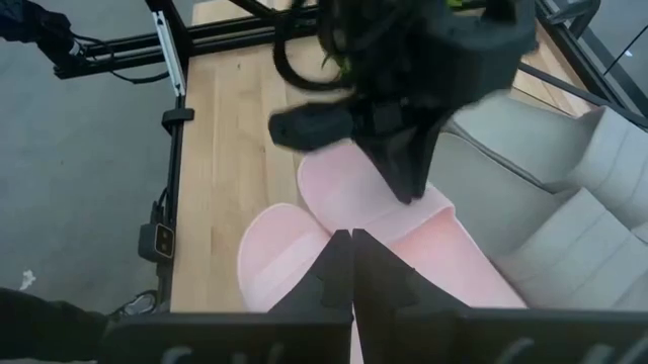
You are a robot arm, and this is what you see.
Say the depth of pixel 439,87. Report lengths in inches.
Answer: 7.2 inches
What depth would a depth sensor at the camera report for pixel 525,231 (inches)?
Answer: 11.0 inches
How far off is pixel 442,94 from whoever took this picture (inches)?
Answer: 7.2 inches
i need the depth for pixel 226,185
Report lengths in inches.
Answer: 21.4 inches
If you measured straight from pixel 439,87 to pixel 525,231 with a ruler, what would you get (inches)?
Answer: 6.8 inches
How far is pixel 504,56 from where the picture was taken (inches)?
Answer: 6.7 inches
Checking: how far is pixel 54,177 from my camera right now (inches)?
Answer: 63.4 inches
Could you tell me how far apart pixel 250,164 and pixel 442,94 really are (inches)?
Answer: 16.6 inches
